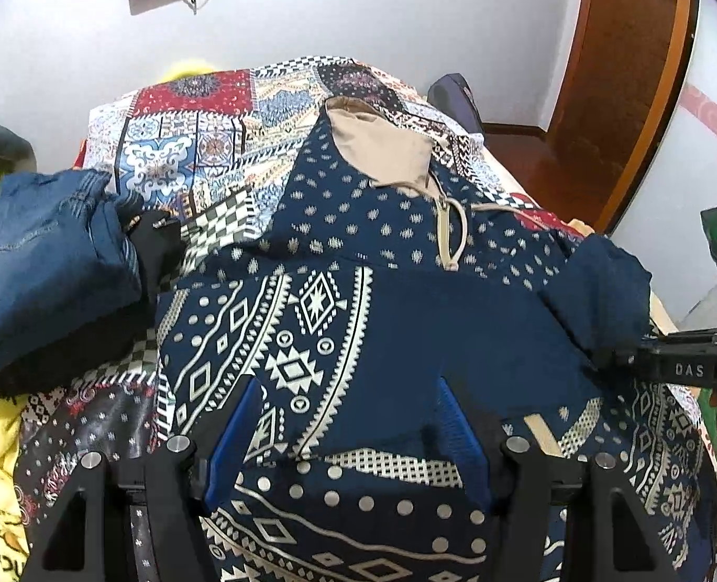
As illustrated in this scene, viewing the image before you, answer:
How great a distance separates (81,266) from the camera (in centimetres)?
15.8

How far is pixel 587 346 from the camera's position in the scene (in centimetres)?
20.8

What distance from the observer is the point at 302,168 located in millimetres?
314

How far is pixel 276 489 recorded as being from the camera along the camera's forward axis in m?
0.145

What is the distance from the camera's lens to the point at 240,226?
0.302 meters

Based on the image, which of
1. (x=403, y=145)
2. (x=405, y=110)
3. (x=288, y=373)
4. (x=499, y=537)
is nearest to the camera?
(x=499, y=537)

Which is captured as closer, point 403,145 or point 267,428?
point 267,428

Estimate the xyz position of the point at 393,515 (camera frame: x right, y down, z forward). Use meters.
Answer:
(0.018, 0.109, 0.128)

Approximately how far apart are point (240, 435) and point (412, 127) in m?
0.529

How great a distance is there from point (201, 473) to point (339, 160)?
0.333 m

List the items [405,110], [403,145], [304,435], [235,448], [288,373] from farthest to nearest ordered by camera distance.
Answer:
[405,110]
[403,145]
[288,373]
[304,435]
[235,448]

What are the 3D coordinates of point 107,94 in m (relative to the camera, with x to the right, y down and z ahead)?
(-1.017, -0.821, 0.821)

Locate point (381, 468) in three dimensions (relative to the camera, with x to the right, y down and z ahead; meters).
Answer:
(0.012, 0.092, 0.149)

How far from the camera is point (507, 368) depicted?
0.204 meters

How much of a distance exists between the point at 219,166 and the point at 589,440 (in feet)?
1.871

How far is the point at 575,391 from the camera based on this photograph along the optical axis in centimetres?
19.4

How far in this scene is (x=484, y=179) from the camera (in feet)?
1.614

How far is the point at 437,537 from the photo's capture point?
0.116 m

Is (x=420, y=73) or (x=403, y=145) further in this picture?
(x=420, y=73)

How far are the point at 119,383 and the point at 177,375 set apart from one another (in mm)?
109

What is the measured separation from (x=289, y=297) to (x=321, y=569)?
0.182 meters

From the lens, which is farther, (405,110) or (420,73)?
(420,73)

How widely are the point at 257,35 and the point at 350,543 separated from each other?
1452 mm
